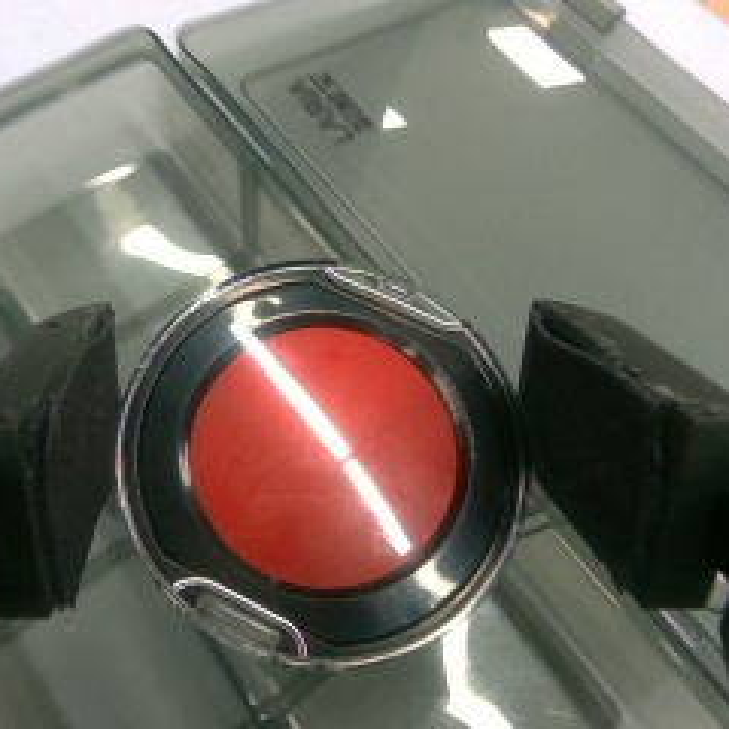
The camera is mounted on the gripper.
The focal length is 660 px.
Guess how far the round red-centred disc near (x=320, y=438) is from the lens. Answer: Looks like 8.8 centimetres.
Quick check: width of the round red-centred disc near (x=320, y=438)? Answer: About 3.6 centimetres across.
